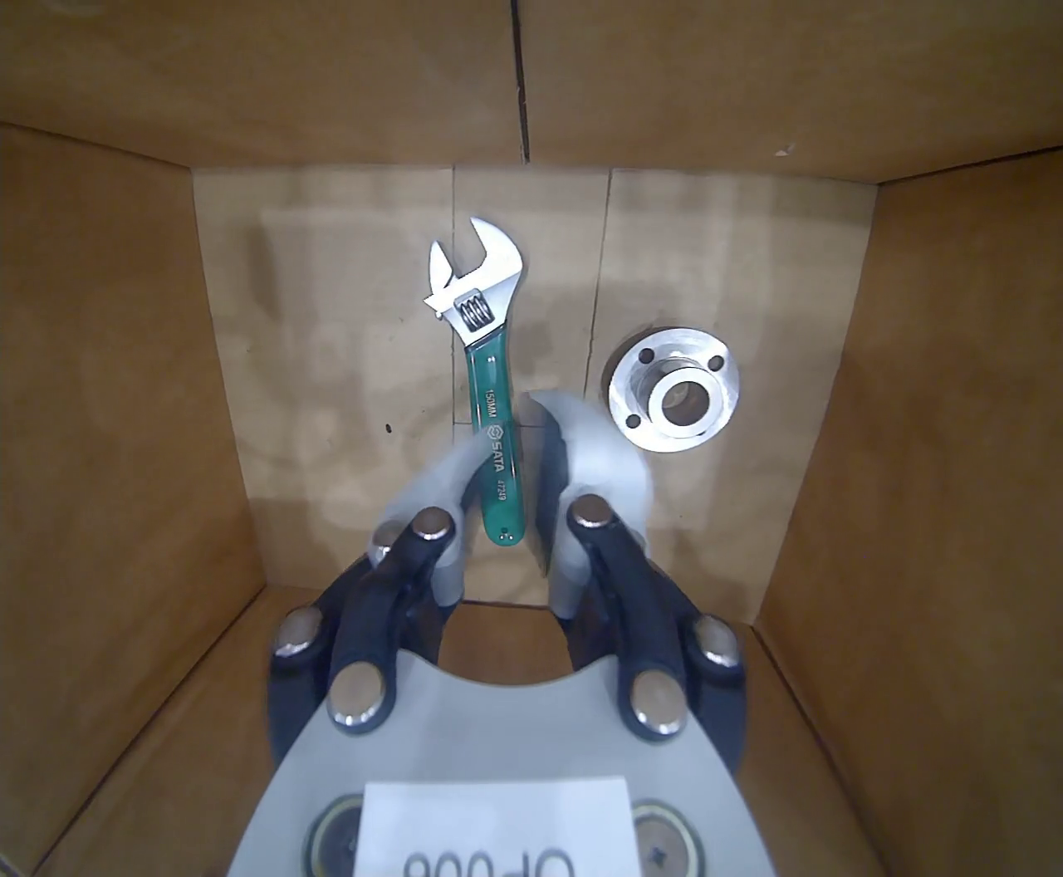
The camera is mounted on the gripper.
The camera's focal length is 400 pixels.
Which sideways nudge to the green-handled adjustable wrench at 474,302 is the risky one with the round metal flange at 673,388 nearby, left or right from the camera's view?
=> right
Which side of the round metal flange at 673,388 needs a block so the green handle at 488,375 can't slide sideways into it, left or right, from the camera's view?
=> left
